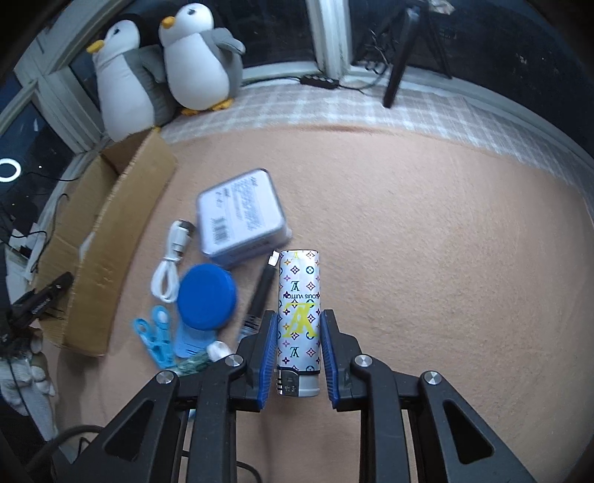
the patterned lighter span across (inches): 0.8
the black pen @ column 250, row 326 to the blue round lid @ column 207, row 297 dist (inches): 1.5
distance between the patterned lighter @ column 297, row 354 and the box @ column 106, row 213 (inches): 8.1
